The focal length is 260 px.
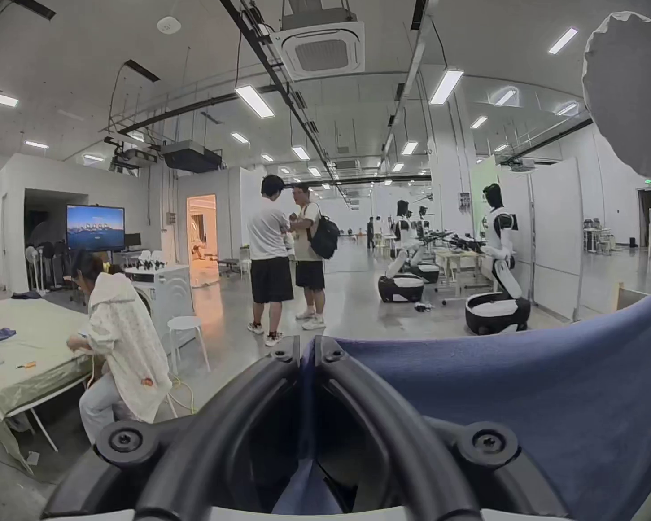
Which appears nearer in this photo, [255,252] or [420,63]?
[255,252]

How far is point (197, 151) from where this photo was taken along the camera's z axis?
5.623 meters

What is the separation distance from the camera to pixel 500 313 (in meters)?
2.184

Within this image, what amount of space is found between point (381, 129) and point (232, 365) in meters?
8.827

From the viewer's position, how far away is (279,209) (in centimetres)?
238.9

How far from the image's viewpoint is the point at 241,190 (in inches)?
268.06

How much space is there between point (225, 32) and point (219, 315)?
534.2cm

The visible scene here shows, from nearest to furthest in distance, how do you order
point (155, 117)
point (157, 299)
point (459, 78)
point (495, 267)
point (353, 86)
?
point (157, 299) < point (495, 267) < point (459, 78) < point (155, 117) < point (353, 86)

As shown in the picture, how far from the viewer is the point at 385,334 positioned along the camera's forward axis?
2796mm

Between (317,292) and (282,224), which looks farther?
(317,292)

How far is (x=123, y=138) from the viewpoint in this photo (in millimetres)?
4275

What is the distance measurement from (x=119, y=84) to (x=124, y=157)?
2086mm

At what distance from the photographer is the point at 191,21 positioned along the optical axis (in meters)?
2.871

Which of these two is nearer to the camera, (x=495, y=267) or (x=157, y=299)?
(x=157, y=299)

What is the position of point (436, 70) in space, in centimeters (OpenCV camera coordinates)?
(300.6, -477.5, 495.0)

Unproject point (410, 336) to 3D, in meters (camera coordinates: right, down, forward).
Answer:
(0.940, 0.855, 2.666)

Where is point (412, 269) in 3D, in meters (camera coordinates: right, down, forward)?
(1.695, 0.200, 4.836)

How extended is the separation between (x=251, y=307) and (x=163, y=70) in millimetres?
5974

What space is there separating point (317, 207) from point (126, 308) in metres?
2.342

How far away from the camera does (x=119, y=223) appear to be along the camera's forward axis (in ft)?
13.431

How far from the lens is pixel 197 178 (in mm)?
6911

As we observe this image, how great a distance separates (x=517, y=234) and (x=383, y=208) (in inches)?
202.09

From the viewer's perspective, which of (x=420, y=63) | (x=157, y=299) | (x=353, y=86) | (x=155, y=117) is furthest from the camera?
(x=353, y=86)
